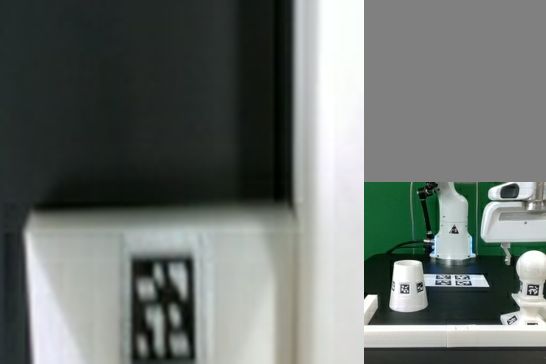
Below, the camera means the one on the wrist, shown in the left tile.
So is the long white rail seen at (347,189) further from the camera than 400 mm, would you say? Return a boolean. False
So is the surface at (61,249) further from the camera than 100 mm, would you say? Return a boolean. True
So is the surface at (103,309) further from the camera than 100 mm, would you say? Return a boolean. True
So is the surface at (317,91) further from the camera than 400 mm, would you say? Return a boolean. False
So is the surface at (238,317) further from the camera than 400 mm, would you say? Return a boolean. False
